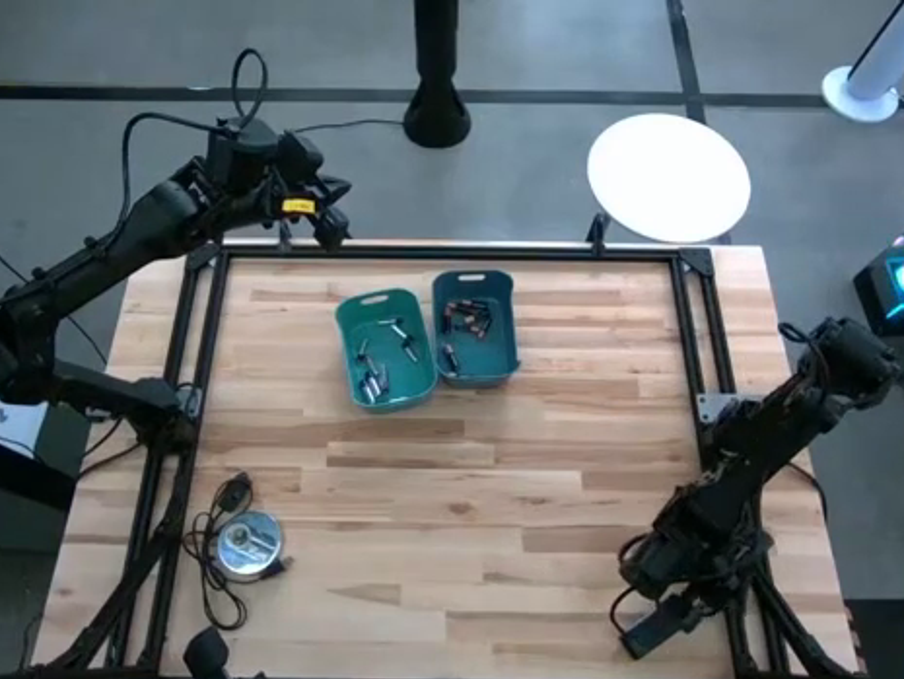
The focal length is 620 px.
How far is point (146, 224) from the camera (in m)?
0.676
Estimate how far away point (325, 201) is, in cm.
81.0
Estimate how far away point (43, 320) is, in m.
0.644
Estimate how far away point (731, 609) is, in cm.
84.1
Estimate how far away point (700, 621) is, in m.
0.813
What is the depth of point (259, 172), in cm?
70.7
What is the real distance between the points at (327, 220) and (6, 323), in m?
0.379
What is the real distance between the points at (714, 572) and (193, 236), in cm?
77.6
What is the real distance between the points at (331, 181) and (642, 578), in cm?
65.8
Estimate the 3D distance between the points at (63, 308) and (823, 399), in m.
0.815
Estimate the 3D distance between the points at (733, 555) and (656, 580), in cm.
17.5
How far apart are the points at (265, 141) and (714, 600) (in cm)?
81.3
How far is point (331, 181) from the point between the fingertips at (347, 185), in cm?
3.3
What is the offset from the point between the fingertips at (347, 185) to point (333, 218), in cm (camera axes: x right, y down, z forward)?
-0.2, 6.9, -10.3
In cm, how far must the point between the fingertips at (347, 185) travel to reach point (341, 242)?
12.4
